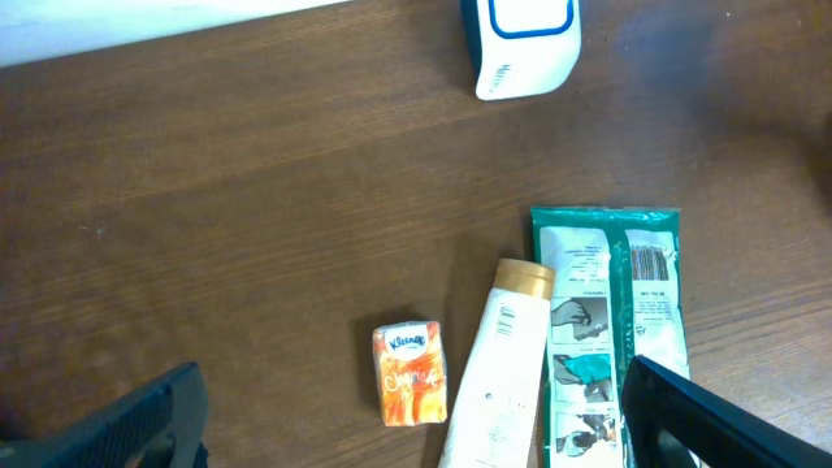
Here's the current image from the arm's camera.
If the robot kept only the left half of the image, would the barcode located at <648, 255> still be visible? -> no
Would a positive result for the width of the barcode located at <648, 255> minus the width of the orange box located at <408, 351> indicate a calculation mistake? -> yes
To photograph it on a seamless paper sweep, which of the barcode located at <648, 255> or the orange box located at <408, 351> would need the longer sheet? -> the orange box
